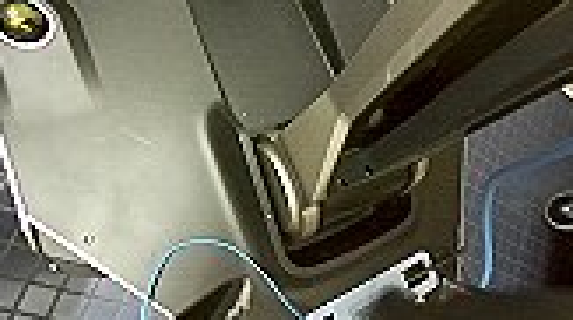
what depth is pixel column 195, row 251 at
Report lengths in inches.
13.4 in

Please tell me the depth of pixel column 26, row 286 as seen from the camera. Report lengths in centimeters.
53.7 cm

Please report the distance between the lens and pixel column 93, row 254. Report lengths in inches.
12.2 in

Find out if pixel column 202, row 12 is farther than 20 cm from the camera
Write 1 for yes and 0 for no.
1

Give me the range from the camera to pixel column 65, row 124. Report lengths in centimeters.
32.6 cm

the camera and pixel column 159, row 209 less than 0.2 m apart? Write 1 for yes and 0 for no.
0

